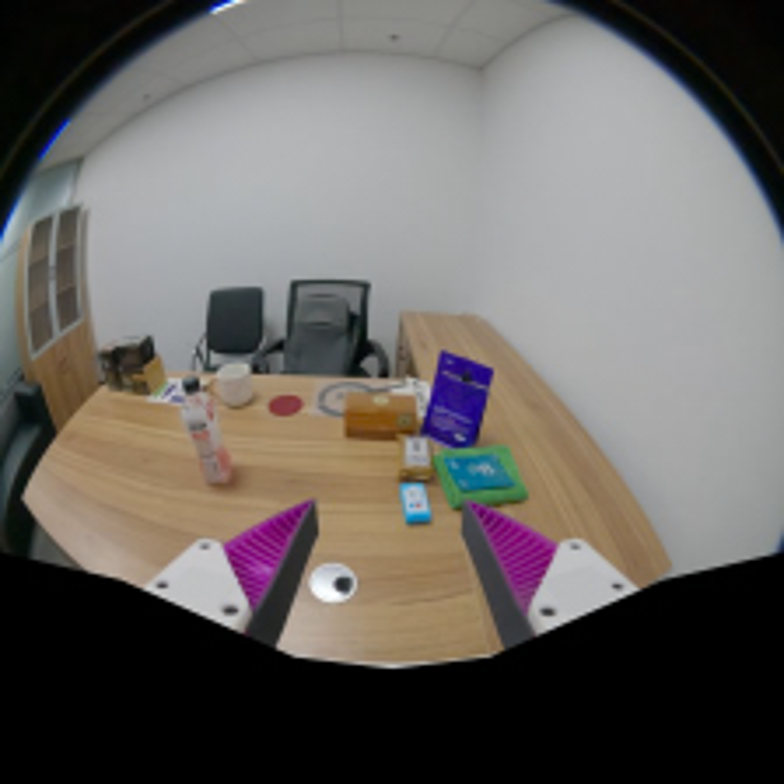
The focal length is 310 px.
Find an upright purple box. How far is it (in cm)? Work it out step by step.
Location: (460, 397)
Opposite edges: (433, 395), (484, 407)
Size in the image = √((484 − 433)² + (407 − 395)²) = 52 px
Real size ≈ 11.1 cm
Distance = focal length × real size / size in the image = 310 × 11.1 / 52 = 66.2 cm
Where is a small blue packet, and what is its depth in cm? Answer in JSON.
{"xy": [414, 502], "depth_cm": 48.5}
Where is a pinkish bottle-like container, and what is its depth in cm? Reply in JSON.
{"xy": [215, 456], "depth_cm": 45.7}
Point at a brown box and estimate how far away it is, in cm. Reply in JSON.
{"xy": [376, 414], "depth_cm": 62.5}
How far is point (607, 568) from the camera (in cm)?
6.9
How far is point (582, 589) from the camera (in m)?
0.064
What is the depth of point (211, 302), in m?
1.532
